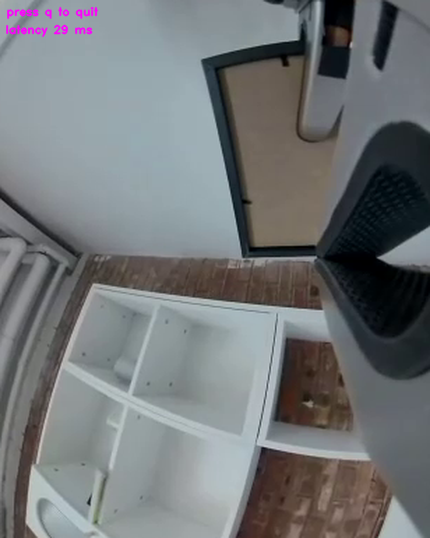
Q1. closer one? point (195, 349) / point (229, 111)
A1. Point (229, 111)

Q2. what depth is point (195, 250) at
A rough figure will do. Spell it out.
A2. One thousand twenty-five millimetres

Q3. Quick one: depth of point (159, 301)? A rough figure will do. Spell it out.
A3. Six hundred ten millimetres

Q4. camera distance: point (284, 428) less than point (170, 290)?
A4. Yes

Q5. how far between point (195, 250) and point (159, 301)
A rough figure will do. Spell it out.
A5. Four hundred sixty millimetres

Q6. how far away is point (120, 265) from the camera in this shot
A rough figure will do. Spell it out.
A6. One thousand two hundred sixty-two millimetres

